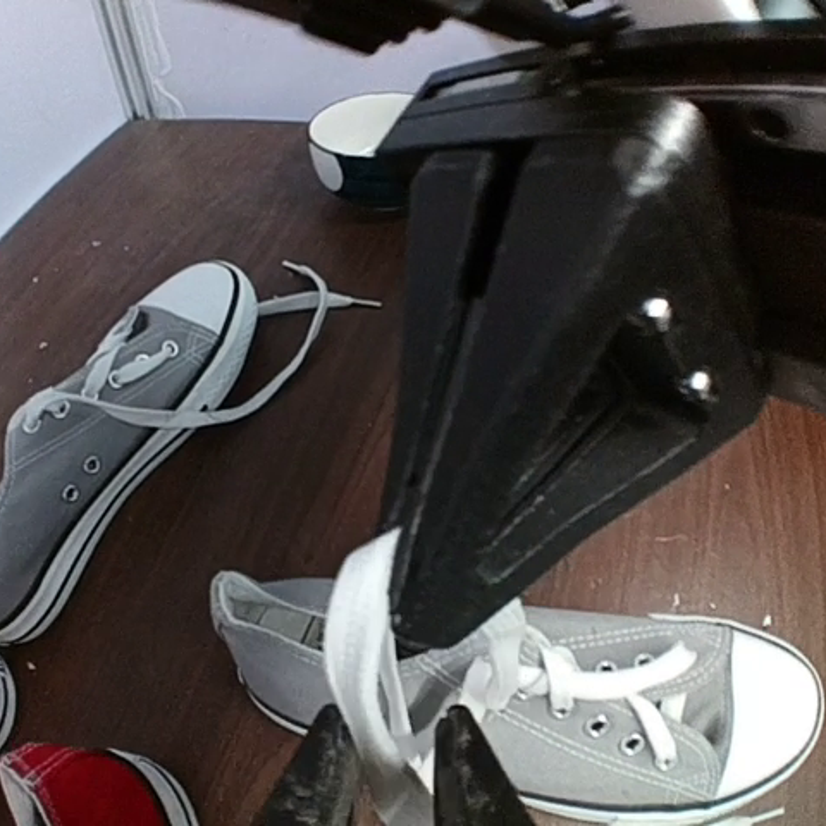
Suppose the image is a map with north at the bottom. Is the grey shoe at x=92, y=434 north of the red sneaker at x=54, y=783?
=> no
Suppose a sound pulse were emitted from the camera. Which would it hit later, the grey shoe or the red sneaker?
=> the grey shoe
